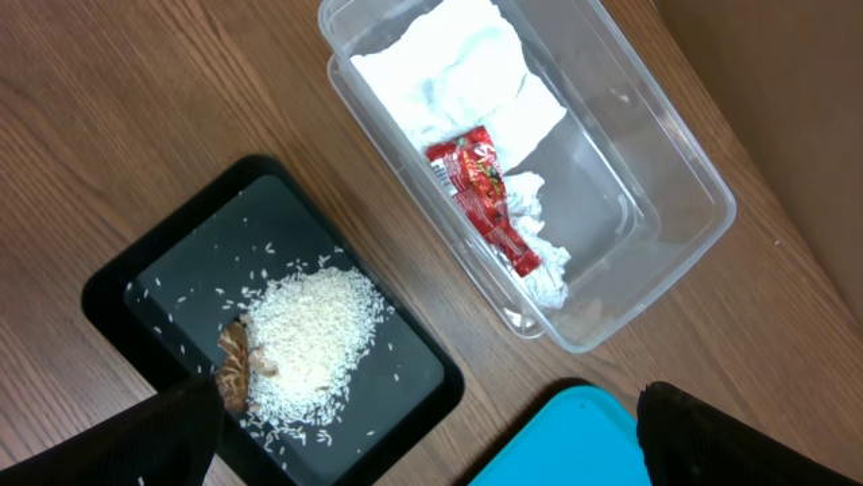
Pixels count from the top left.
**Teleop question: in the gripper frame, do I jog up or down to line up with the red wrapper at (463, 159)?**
down

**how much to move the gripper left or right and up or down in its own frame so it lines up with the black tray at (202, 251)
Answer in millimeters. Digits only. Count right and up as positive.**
-200, -99

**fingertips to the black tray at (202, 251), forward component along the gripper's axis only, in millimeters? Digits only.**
264

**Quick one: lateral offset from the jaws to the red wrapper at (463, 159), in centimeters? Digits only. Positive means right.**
2.5

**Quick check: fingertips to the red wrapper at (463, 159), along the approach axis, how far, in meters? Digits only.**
0.300

